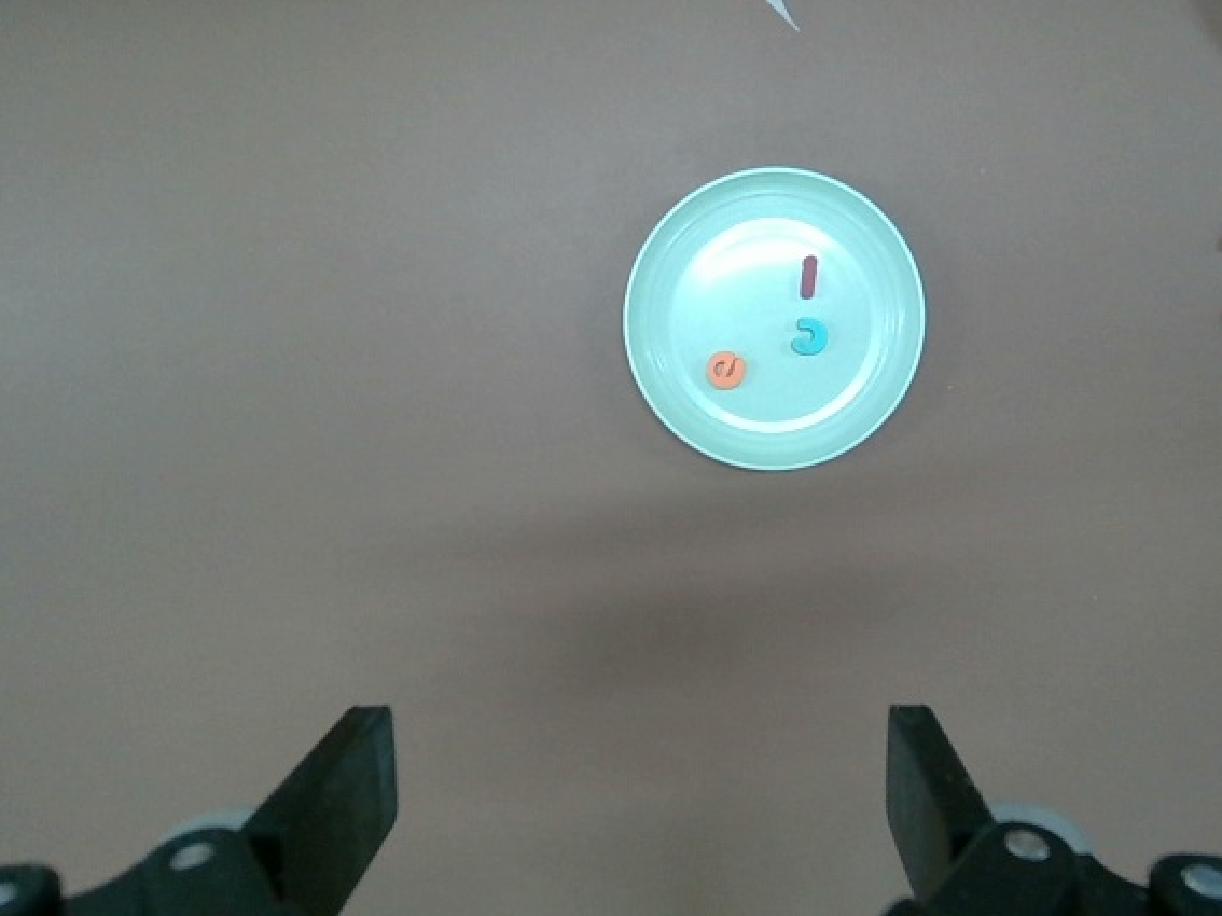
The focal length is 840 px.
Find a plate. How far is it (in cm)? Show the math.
Position in the image: (772, 311)
Edges: (623, 318), (925, 318)
Span in the image = 925 − 623 = 302 px
Physical span ≈ 19.7 cm
Distance = focal length × physical span / span in the image = 840 × 19.7 / 302 = 54.8 cm
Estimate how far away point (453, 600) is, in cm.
58.9
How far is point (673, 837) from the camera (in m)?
0.607
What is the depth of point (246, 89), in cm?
55.4
